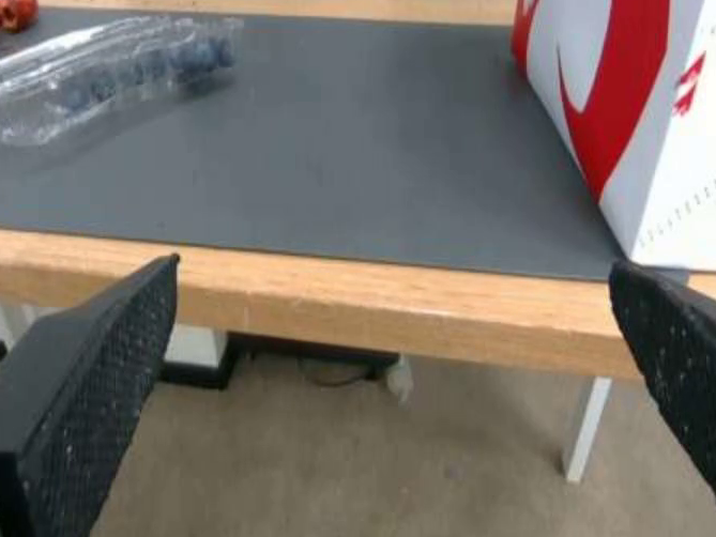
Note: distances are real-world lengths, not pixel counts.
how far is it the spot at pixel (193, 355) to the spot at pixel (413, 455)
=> Straight line: 54.6 centimeters.
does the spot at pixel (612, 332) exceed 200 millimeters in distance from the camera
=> yes
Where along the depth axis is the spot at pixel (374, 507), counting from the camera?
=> Depth: 106.5 centimeters.
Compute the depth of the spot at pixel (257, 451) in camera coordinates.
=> The camera is 114.8 centimeters from the spot at pixel (257, 451).
